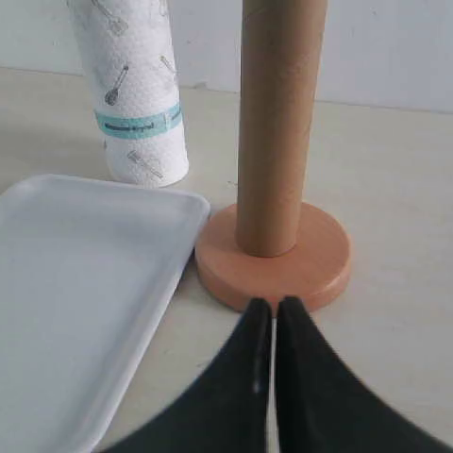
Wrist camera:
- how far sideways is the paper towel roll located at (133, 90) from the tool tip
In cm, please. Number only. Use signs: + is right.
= -12.2
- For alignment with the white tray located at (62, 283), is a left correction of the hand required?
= Yes
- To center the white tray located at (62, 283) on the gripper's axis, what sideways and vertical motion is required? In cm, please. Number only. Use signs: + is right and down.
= -16.2, 10.8
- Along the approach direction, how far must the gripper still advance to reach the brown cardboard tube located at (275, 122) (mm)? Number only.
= 198
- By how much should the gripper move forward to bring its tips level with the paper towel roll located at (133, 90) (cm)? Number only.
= 31.7
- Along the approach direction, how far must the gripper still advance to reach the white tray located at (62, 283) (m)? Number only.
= 0.216
